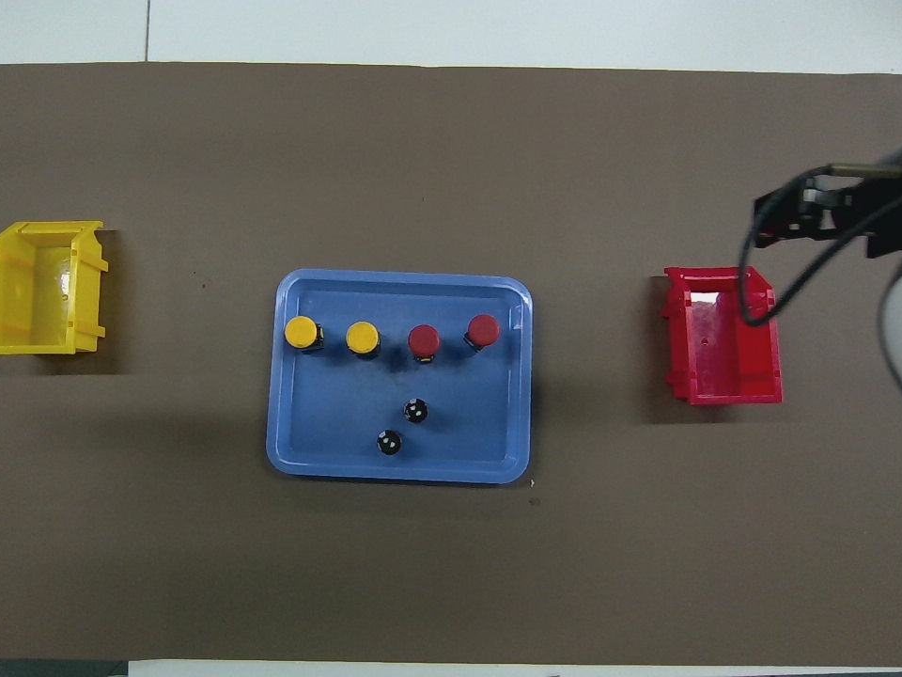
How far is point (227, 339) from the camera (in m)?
0.856
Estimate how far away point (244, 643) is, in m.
0.813
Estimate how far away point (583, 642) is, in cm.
81.4
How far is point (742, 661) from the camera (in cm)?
81.1
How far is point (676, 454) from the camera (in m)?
0.840
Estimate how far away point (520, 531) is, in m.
0.832
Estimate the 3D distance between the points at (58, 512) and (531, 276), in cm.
69.0
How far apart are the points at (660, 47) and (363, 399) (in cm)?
64.5
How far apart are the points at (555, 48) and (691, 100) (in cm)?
20.1
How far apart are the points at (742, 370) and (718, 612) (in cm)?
30.8
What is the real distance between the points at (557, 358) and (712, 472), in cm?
24.9
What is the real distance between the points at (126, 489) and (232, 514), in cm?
13.9
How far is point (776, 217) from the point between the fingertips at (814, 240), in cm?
10.5
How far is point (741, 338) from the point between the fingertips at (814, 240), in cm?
32.5
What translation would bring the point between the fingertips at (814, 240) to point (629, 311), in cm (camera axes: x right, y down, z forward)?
-4.6, 4.6, 32.3
